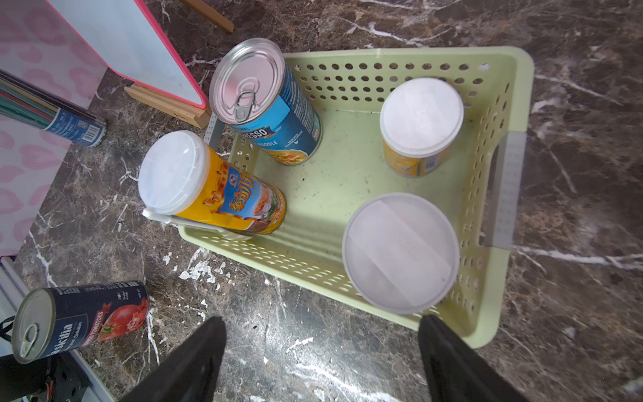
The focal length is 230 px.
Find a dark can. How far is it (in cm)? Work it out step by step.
Position in the image: (68, 317)
Opposite edges: (69, 286), (86, 344)
Apparent size = √((86 − 69)² + (344 − 286)²) = 60 px
Real size ≈ 7.1 cm
Distance = focal length × real size ÷ apparent size = 230 × 7.1 ÷ 60 = 27.2 cm
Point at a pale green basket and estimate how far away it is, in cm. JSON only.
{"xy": [347, 80], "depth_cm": 25.0}
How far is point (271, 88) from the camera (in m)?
0.21
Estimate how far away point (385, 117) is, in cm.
20.1
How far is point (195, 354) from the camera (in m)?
0.07
